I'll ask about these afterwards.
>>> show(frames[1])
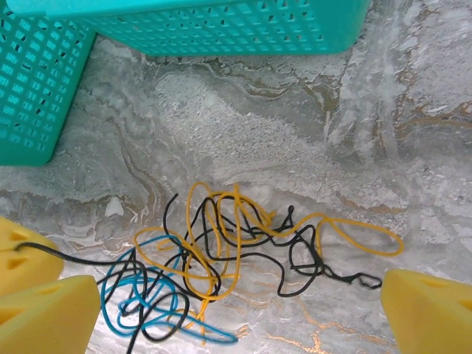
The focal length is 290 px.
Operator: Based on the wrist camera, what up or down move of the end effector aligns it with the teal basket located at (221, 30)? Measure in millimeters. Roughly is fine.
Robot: up: 79
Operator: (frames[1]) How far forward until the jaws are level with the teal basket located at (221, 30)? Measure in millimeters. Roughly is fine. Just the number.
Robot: 140
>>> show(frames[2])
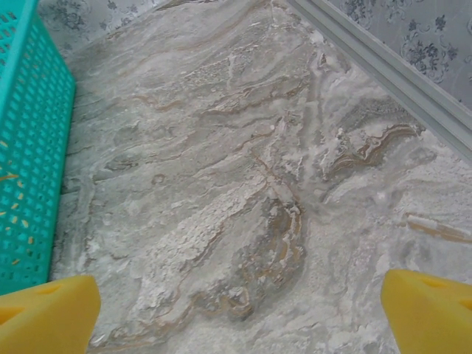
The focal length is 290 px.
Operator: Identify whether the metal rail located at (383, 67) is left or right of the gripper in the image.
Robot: right
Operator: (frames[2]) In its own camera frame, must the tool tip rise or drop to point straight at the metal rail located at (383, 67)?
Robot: up
